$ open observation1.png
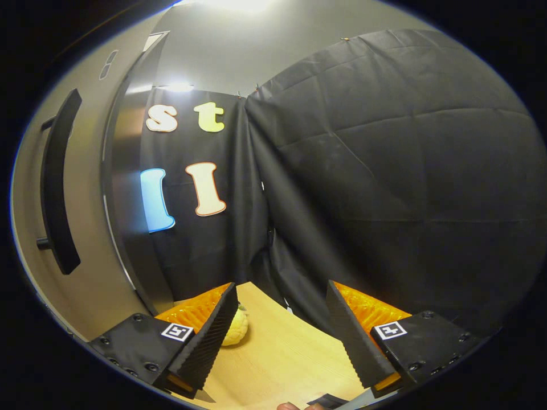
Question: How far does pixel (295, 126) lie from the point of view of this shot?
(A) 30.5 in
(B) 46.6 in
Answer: A

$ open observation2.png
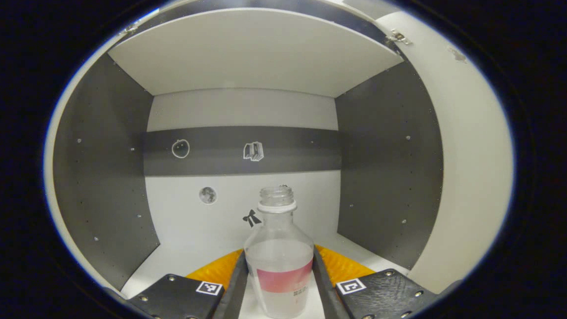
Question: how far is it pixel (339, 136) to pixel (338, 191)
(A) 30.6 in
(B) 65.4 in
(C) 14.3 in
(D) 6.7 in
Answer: D

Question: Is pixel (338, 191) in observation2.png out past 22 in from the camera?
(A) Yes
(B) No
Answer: B

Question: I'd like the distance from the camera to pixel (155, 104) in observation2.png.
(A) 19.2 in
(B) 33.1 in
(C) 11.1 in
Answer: C

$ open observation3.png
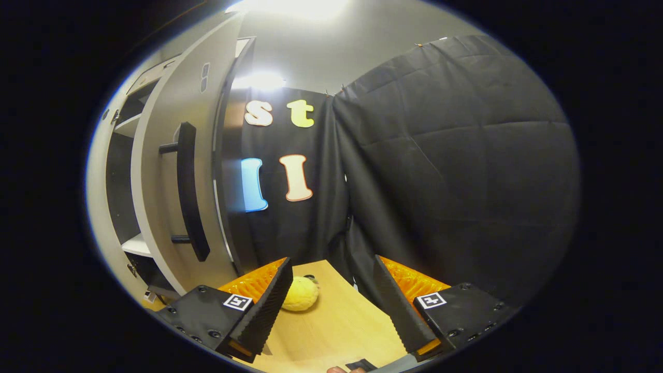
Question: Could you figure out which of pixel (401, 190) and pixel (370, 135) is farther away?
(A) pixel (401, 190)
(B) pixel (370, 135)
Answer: B

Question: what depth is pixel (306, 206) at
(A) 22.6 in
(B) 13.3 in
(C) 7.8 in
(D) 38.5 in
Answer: D

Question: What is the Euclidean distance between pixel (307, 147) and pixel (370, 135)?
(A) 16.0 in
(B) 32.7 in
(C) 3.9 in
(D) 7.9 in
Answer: A

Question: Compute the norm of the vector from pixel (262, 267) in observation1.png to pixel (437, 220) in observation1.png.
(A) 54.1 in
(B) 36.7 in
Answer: B

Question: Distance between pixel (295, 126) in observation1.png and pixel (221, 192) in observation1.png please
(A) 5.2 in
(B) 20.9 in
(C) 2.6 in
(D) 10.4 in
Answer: B

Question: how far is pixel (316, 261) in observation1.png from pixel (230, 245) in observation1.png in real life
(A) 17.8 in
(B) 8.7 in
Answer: A

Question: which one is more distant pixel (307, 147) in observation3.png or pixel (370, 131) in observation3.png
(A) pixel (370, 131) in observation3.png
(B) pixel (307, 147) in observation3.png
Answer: B

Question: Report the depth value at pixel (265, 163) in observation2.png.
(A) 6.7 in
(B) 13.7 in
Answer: B

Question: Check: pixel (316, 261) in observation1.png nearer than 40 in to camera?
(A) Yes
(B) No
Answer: A

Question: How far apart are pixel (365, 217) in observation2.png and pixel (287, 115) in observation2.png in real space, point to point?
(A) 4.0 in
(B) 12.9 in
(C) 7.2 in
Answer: B

